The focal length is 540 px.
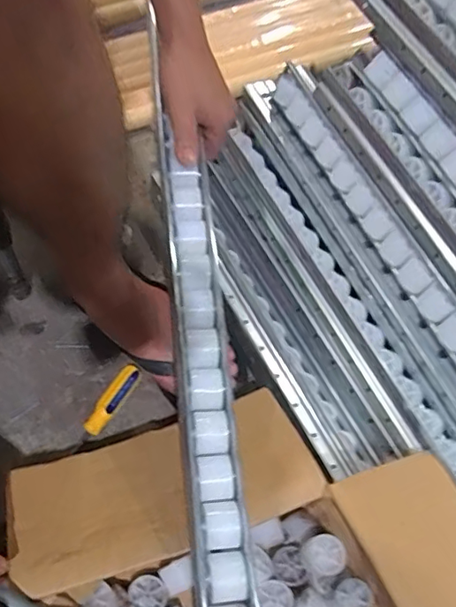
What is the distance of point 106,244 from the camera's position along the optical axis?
0.446 meters

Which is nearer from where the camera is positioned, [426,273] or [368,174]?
[426,273]

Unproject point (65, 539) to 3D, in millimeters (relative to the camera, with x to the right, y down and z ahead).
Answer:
(-134, 195, 419)

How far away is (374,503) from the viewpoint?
435 millimetres

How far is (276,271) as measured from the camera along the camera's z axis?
641 millimetres

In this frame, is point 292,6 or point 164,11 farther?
point 292,6

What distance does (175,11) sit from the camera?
514 millimetres

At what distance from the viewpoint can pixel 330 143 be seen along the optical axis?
651 mm

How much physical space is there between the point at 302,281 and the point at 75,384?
283 mm

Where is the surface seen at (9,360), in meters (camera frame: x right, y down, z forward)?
(-0.252, 0.066, 0.605)

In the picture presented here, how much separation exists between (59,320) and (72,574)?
12.42 inches

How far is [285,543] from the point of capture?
491 millimetres

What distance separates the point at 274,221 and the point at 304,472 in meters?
0.330

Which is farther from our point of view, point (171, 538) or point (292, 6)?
point (292, 6)

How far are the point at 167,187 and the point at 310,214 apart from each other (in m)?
0.214

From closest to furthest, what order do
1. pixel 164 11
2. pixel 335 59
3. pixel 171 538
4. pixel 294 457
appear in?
pixel 171 538
pixel 294 457
pixel 164 11
pixel 335 59

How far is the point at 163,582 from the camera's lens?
0.469m

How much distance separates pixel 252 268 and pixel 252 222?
6.6 centimetres

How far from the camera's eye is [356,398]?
1.834ft

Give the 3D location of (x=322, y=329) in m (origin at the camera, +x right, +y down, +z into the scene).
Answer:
(0.102, 0.030, 0.599)

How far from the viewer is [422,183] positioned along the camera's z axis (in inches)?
22.40

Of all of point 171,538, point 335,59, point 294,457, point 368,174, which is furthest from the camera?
point 335,59

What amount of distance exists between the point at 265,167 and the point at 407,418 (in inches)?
14.58
